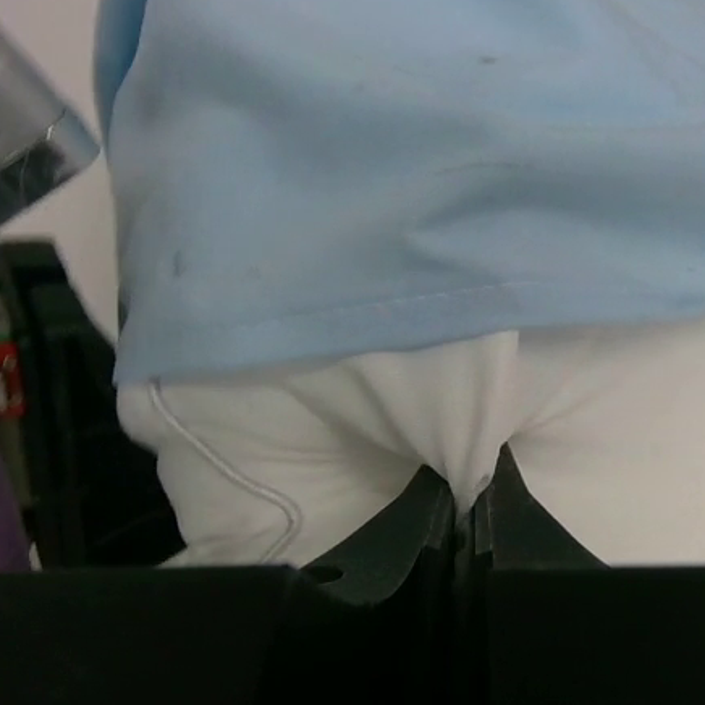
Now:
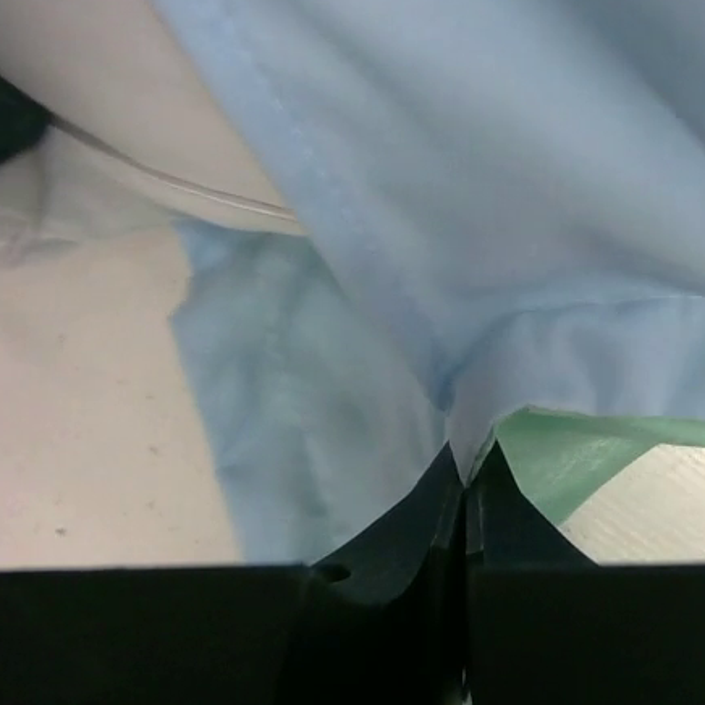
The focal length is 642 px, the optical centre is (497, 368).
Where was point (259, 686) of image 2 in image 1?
on the gripper
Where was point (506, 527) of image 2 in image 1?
on the gripper
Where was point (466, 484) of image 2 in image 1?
on the gripper
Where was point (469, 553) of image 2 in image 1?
on the gripper
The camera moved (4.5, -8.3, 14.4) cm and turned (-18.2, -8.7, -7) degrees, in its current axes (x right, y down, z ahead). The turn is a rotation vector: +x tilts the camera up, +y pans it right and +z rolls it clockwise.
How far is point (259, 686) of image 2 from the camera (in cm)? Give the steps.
Same point in image 1: it moves with the camera, so can't triangulate
Estimated depth ≈ 3.0 cm
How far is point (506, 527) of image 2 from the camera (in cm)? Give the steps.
Same point in image 1: it moves with the camera, so can't triangulate
Estimated depth ≈ 9.1 cm
